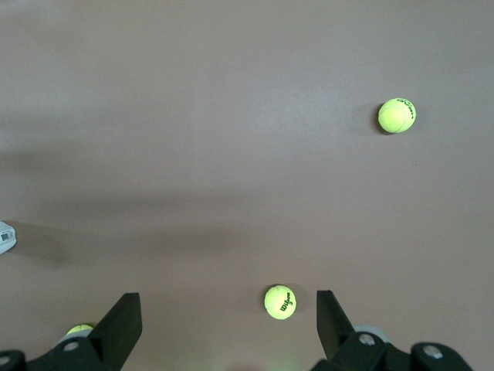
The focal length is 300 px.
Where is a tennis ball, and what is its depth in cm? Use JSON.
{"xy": [280, 303], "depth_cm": 62.0}
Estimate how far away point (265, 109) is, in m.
0.625
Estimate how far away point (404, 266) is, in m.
0.663
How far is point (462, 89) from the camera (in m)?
0.607
